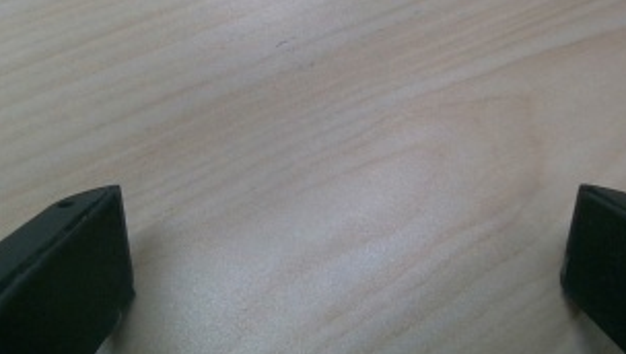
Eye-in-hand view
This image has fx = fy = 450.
closer one (the spot at pixel <513, 336>, the spot at pixel <44, 297>): spot at pixel <44, 297>
range to the spot at pixel <167, 190> (mm): 121
shallower of the spot at pixel <233, 344> and the spot at pixel <27, 19>: spot at pixel <233, 344>
greater camera distance (the spot at pixel <377, 36>, the spot at pixel <289, 287>): spot at pixel <377, 36>
Euclidean distance the spot at pixel <44, 297> to the spot at pixel <27, 19> (mm): 122
